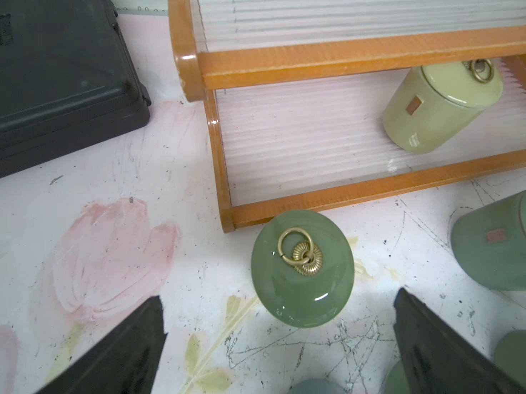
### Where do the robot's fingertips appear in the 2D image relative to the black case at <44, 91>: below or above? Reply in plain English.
In the 2D image, the robot's fingertips are below the black case at <44, 91>.

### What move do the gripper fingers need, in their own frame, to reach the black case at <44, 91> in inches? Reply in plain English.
8.6 in to the left, 2.0 in up and 6.6 in forward from the fingertips.

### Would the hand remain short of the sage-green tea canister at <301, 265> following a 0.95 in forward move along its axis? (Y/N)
Y.

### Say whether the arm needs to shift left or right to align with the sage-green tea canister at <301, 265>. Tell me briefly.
My answer: right.

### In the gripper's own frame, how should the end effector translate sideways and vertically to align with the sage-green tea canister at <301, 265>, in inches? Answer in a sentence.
The in-plane displacement from the gripper axis to the sage-green tea canister at <301, 265> amounts to 0.5 in to the right and 1.3 in down.

